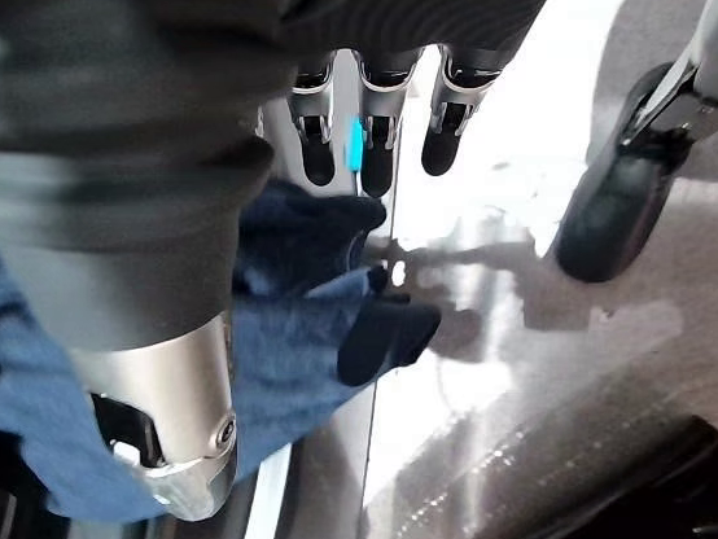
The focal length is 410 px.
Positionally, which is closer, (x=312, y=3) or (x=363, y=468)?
(x=312, y=3)

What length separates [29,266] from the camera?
60 mm

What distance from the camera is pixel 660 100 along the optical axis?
14.81 inches

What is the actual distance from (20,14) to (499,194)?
469 mm

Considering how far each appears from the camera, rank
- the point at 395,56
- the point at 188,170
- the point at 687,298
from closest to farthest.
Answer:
the point at 188,170 < the point at 395,56 < the point at 687,298

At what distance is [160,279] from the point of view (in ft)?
0.22

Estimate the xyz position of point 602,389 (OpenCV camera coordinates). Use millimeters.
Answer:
(236, 118, 421)

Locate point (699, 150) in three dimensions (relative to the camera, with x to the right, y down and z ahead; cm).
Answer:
(31.5, -11.0, 41.8)

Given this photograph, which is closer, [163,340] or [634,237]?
[163,340]

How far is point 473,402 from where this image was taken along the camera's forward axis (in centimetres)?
45.9

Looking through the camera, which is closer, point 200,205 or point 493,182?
point 200,205

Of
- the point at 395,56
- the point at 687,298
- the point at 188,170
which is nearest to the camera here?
the point at 188,170

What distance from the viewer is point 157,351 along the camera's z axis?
73 mm

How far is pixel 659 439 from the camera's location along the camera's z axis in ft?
1.30

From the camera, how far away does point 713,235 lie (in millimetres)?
406

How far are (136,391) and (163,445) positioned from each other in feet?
0.05

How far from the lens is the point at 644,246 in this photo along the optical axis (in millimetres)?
427

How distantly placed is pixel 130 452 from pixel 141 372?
0.073ft

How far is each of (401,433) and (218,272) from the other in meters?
0.46

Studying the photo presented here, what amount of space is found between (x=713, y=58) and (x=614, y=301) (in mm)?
218

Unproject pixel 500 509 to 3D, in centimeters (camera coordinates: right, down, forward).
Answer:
(14.9, 25.5, 44.1)

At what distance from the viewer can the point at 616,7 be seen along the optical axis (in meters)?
0.45

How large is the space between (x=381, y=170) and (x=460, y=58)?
69 mm
